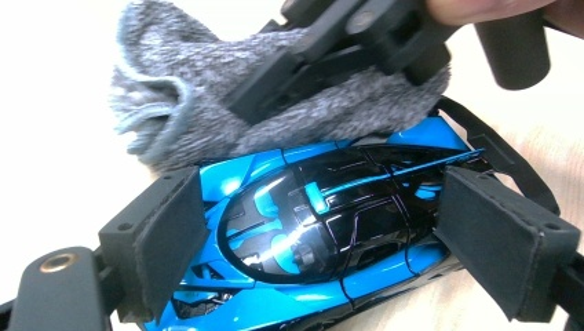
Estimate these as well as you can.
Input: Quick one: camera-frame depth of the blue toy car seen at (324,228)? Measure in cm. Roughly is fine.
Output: about 8 cm
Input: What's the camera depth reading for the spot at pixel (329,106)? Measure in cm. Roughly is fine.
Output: about 11 cm
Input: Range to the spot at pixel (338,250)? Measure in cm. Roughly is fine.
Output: about 8 cm
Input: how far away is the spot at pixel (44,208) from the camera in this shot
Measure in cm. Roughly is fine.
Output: about 12 cm
